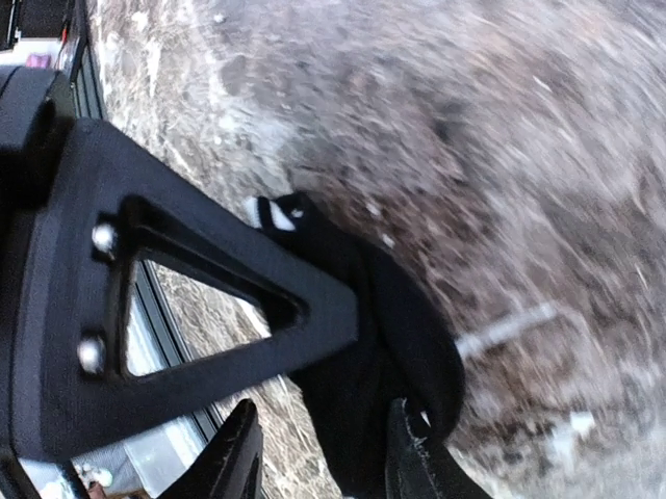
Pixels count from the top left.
The point at (454, 351) sits 0.083 metres from the camera.
Relative to the camera, the point at (315, 149) sits at a depth of 0.101 metres.
Comparing the point at (56, 303) with the point at (352, 390), the object at greater depth is the point at (352, 390).
From the viewpoint of this photo, the point at (362, 342) is 0.093 metres away.
The actual distance between the point at (80, 69) and the point at (352, 390) is close to 0.380 metres.
Taking depth into account, the point at (315, 149) and the point at (454, 351) are 0.068 metres apart.
A string stretched from the point at (238, 309) to the point at (362, 342) would measure 0.069 metres.
